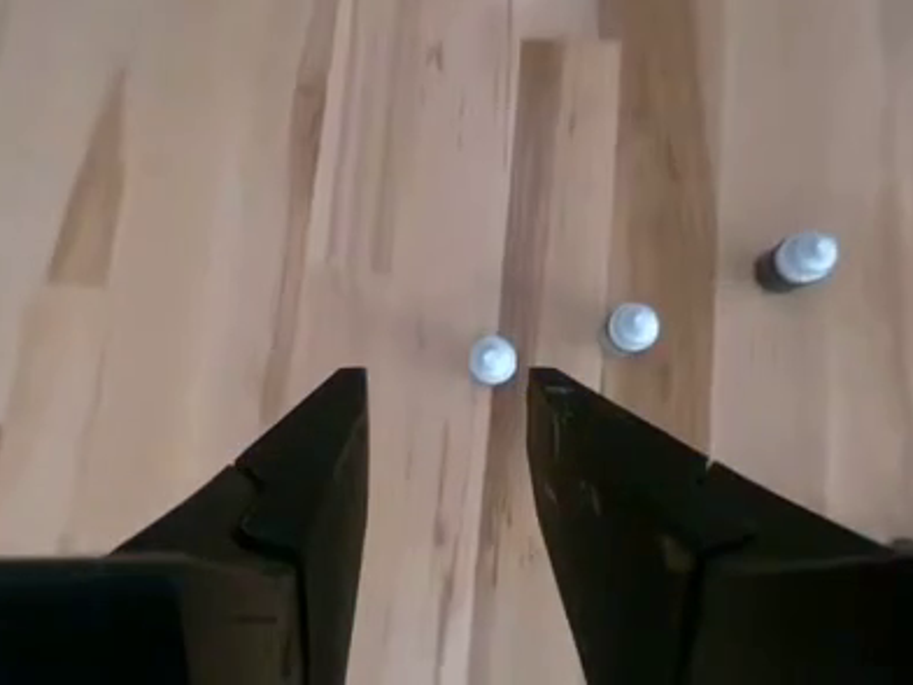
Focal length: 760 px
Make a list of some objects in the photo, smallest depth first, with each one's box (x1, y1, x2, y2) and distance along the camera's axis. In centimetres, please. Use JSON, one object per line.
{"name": "black bottle with white cap", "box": [755, 231, 838, 294], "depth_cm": 27.4}
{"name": "small white bottle", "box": [606, 303, 661, 354], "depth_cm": 27.7}
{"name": "small white bottle", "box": [470, 336, 519, 387], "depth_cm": 28.2}

